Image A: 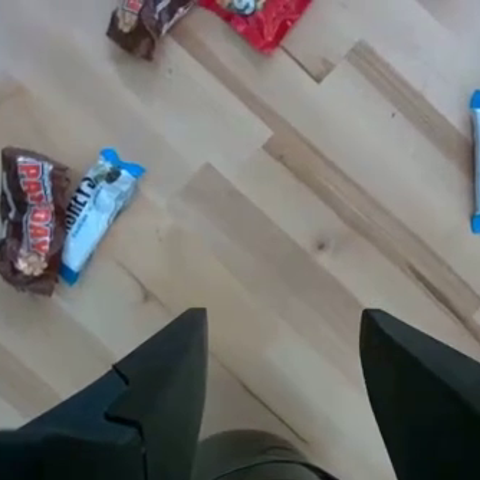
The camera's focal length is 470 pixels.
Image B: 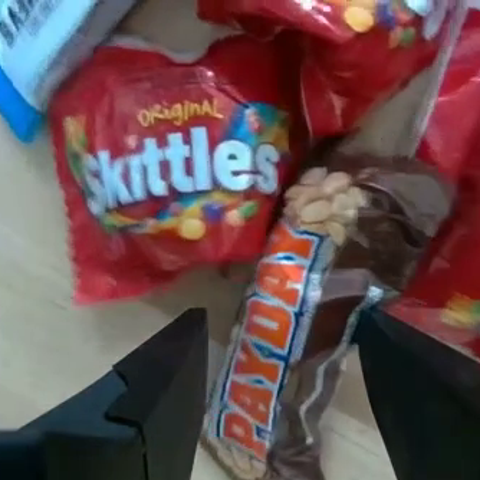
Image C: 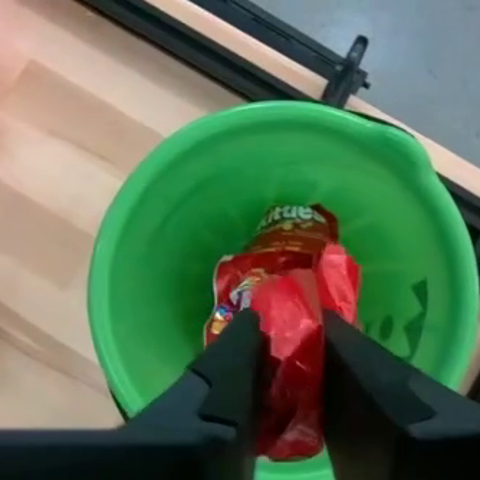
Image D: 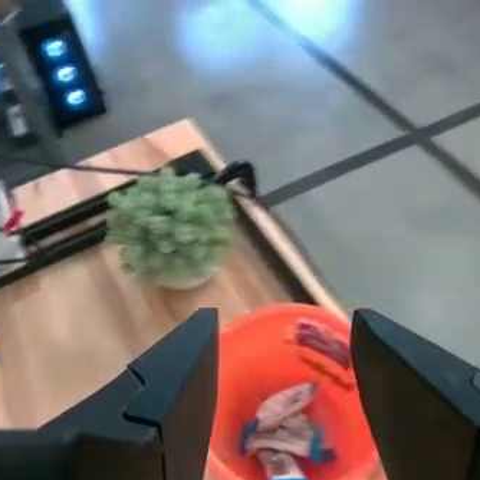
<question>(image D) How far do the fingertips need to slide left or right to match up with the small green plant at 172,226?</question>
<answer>Something like 0.100 m left.</answer>
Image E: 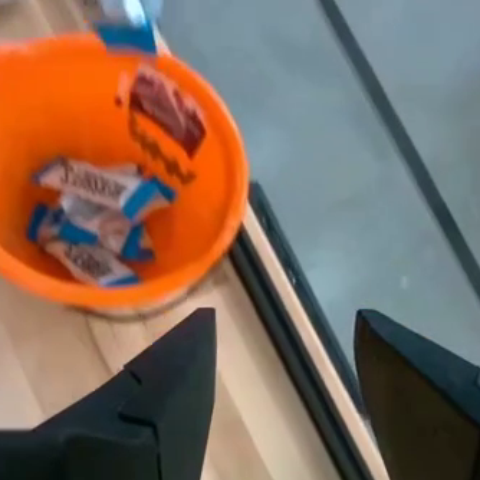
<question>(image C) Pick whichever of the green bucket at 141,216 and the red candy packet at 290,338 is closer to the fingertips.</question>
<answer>The red candy packet is nearer.</answer>
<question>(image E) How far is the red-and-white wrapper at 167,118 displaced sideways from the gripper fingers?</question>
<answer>Best guess: 0.072 m left.</answer>
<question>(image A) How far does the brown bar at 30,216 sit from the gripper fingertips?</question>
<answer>Around 0.222 m, I'd say.</answer>
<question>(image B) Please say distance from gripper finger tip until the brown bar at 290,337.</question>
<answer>About 0.005 m from the brown bar at 290,337.</answer>
